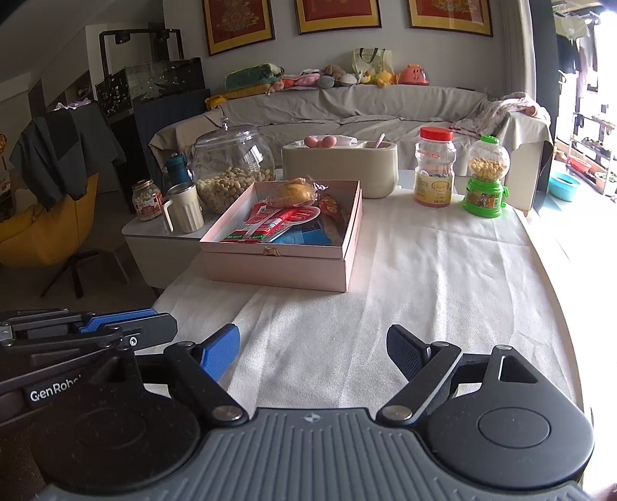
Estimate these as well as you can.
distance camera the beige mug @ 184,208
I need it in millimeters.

Around 771 mm.

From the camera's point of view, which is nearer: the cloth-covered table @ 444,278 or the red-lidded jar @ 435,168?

It looks like the cloth-covered table is nearer.

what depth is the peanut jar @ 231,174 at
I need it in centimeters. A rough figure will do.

It's about 83 cm away.

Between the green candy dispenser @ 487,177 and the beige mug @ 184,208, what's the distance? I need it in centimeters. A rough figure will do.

77 cm

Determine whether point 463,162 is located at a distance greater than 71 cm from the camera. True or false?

true

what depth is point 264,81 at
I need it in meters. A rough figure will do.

2.01 m or so.

